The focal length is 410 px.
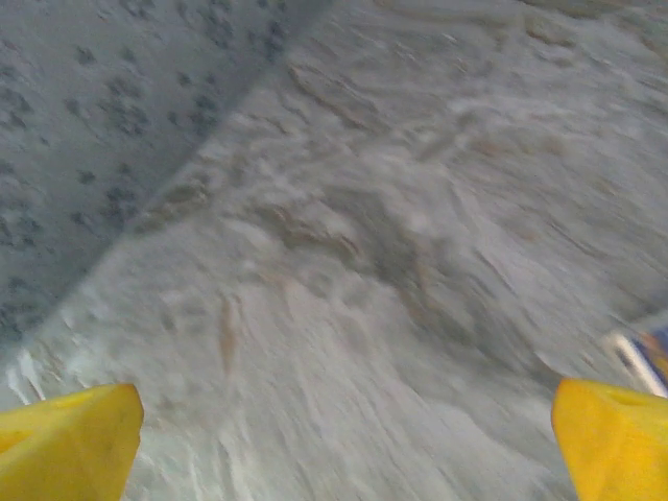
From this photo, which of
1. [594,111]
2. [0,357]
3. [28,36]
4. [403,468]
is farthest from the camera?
[594,111]

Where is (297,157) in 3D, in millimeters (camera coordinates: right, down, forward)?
(-31, -71, 310)

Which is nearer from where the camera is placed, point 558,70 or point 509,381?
point 509,381

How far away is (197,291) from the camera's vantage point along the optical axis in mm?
269

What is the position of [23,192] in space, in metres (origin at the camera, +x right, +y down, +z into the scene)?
(-0.210, -0.039, 0.269)

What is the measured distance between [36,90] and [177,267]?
13.8cm

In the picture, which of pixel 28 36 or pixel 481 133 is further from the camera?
pixel 481 133

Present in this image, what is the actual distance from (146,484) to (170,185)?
0.669ft

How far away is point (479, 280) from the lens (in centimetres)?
24.5

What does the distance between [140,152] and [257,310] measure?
179mm

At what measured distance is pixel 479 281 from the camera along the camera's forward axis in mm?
245

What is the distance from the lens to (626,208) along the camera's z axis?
0.252 m

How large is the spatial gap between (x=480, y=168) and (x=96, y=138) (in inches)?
10.86

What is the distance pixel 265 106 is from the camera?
1.120ft

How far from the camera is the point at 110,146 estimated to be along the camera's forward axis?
308mm

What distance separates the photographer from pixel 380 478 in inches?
8.06

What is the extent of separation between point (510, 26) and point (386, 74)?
0.379ft

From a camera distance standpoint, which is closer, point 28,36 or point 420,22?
point 28,36

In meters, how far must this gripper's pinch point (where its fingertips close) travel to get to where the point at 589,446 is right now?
0.050

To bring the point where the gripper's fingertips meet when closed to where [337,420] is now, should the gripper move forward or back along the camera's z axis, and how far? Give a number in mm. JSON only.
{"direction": "forward", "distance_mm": 128}

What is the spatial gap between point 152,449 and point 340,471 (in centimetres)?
10.7

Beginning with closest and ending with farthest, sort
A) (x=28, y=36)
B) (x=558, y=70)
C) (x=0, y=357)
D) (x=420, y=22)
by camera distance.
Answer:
(x=28, y=36)
(x=0, y=357)
(x=558, y=70)
(x=420, y=22)

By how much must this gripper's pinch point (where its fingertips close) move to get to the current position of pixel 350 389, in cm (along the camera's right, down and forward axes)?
(0.5, 4.2, 13.4)

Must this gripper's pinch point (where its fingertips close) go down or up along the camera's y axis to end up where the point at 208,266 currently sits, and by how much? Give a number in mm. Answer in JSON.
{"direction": "up", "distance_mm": 24}

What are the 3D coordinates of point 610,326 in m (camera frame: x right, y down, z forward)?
(0.148, 0.041, 0.221)

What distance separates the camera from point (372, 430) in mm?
216

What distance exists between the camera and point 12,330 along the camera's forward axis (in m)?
0.298
